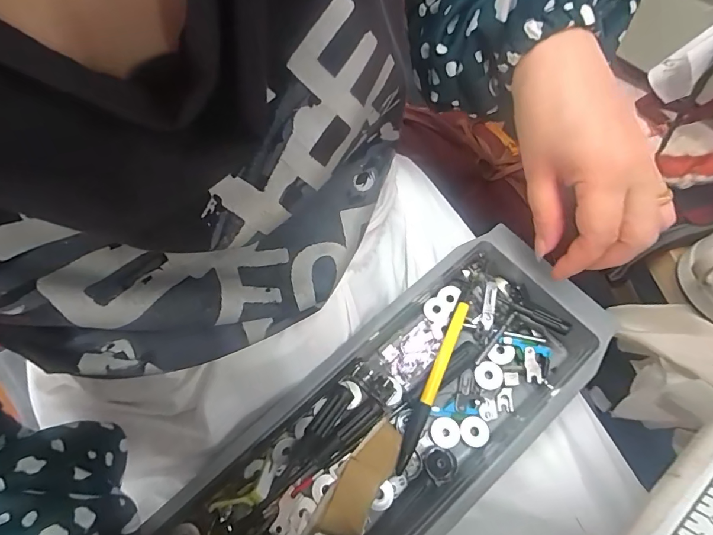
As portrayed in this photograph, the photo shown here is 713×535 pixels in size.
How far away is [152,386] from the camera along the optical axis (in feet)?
0.896

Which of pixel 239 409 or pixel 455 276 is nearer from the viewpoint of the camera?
pixel 239 409

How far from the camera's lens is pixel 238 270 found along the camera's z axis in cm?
22.1

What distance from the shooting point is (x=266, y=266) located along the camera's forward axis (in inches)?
9.08

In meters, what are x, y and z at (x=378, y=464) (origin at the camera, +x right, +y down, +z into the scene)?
(0.015, 0.140, 0.295)

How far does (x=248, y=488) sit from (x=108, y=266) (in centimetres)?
19.0

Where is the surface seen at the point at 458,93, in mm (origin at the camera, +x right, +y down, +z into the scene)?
(68, -115, 277)

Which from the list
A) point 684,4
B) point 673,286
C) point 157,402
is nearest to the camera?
point 157,402

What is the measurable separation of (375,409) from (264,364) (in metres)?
0.090

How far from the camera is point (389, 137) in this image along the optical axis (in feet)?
0.821

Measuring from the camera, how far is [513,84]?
265 mm

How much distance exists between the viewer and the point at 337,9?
0.164 m

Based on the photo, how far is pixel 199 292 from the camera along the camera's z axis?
0.195m

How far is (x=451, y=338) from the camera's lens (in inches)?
12.47

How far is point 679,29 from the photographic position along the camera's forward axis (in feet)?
1.645

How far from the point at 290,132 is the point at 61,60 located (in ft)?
0.283

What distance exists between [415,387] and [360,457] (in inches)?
2.50

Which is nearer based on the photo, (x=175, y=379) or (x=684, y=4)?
(x=175, y=379)

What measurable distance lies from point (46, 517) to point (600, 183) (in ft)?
1.010

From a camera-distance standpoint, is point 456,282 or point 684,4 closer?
point 456,282

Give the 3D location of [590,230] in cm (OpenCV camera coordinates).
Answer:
(13.5, -2.1, 24.3)

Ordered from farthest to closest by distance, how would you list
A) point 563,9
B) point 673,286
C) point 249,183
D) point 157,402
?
point 673,286 → point 157,402 → point 563,9 → point 249,183

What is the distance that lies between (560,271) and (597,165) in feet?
0.245
